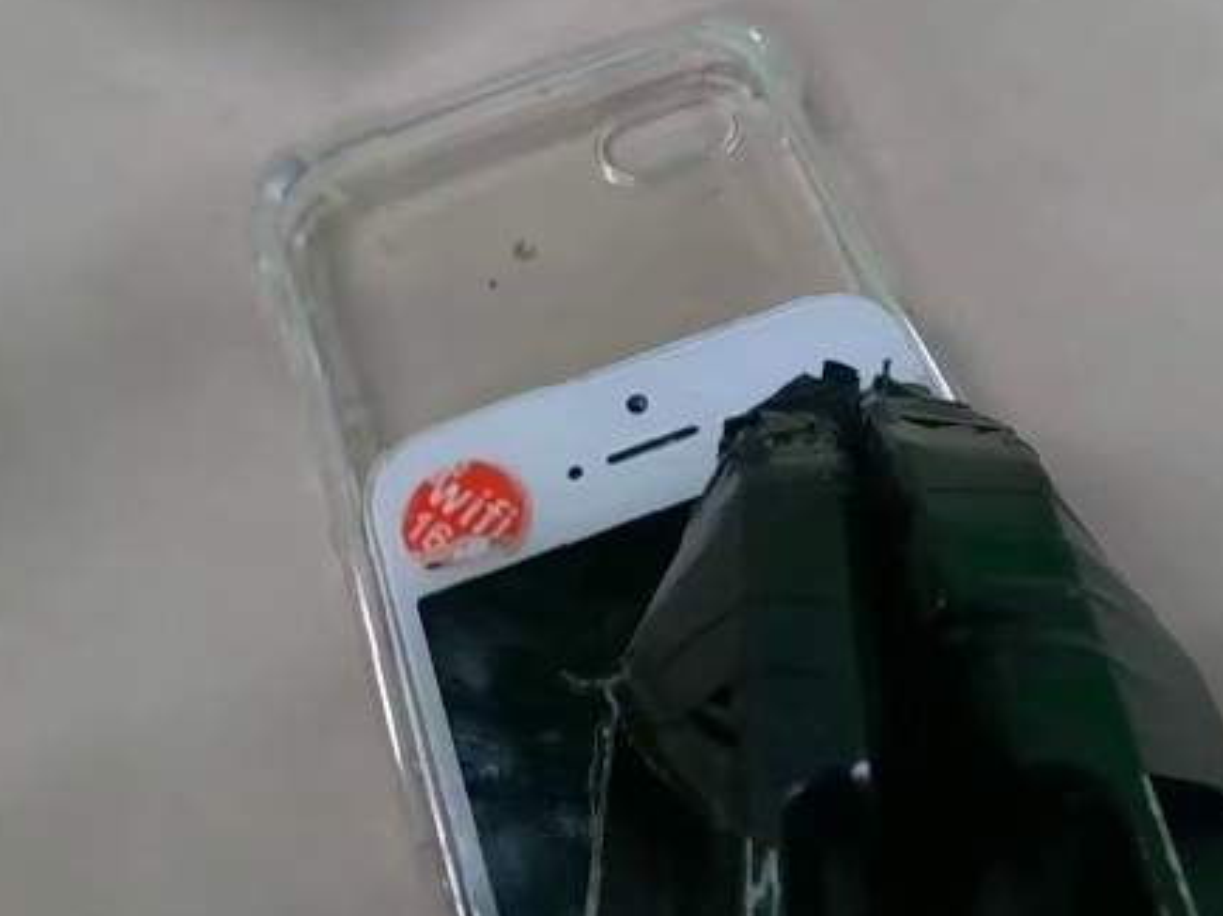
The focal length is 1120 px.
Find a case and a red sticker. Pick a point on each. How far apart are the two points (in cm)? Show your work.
Case: at (500, 240), depth: about 11.7 cm
Red sticker: at (469, 511), depth: about 10.1 cm
Offset across the image: about 2.6 cm
Depth offset = 11.7 - 10.1 = 1.6 cm
Straight-line distance = sqrt(offset across the image^2 + depth offset^2) = sqrt(2.6^2 + 1.6^2) = 3.1 cm
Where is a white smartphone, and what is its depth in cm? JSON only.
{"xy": [525, 522], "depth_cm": 10.1}
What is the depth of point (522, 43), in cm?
12.4
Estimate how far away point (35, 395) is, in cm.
10.6
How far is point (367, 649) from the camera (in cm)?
10.2
